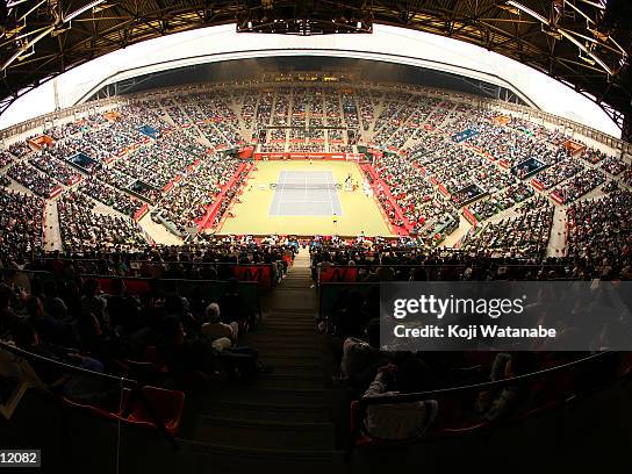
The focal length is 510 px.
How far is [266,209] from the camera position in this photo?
4269 cm

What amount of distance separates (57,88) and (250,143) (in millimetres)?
21805

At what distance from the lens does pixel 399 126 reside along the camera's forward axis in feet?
208

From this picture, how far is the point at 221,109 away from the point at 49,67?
3476cm

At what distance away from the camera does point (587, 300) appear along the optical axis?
8.48 meters

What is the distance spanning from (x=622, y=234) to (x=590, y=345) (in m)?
22.8

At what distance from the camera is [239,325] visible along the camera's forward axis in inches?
347

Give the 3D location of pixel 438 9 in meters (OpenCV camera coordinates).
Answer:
(7.42, -13.75, 30.74)

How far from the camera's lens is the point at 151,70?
214 ft

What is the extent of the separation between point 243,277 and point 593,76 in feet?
90.1

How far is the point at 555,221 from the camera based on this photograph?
1312 inches

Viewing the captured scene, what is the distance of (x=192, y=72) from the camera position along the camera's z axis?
70.7m

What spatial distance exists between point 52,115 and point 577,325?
55626mm

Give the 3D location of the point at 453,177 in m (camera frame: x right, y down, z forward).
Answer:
(12.32, -5.35, 45.47)

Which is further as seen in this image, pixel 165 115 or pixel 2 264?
pixel 165 115

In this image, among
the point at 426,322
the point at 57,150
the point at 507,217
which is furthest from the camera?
the point at 57,150

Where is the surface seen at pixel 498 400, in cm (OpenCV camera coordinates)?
(184, 165, 512)

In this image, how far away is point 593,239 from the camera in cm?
2702

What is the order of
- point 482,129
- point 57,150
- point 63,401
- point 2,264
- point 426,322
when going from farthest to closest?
1. point 482,129
2. point 57,150
3. point 2,264
4. point 426,322
5. point 63,401

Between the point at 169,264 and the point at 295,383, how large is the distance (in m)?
7.77

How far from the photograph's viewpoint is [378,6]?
102 feet

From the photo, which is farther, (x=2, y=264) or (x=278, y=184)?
(x=278, y=184)

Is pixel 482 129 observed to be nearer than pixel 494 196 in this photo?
No
